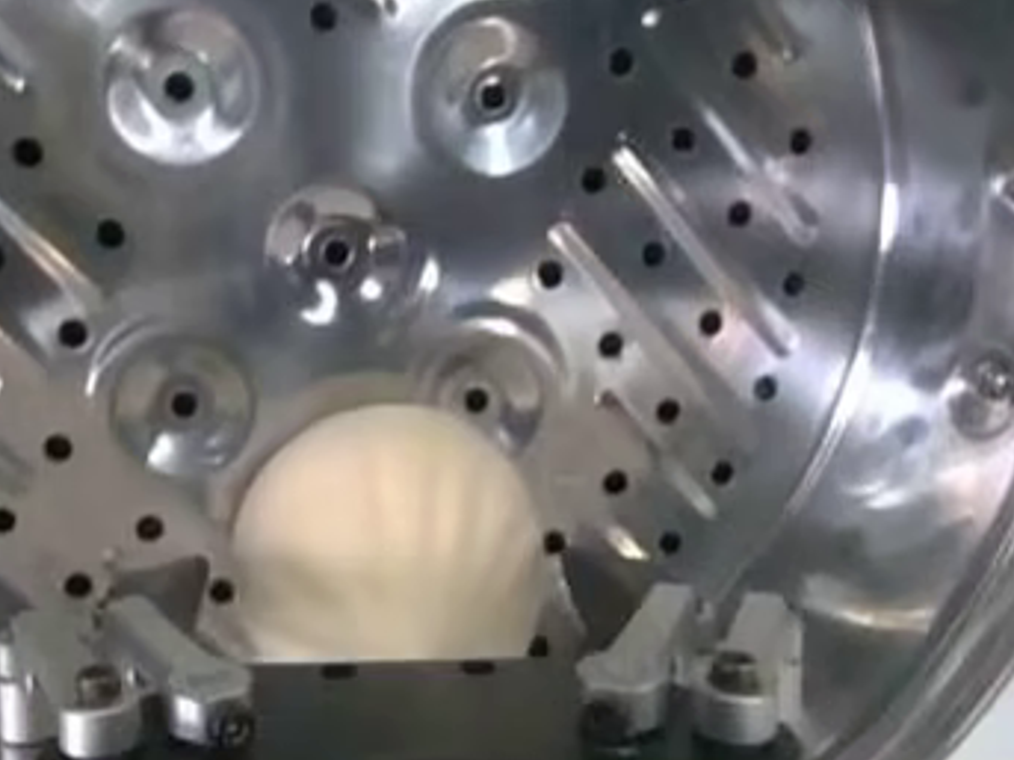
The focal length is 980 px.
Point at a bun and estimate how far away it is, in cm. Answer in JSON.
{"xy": [385, 530], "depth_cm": 23.4}
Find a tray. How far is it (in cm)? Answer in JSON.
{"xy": [743, 252], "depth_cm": 24.7}
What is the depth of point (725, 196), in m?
0.243
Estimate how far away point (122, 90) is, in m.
0.216
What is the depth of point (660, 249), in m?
0.246
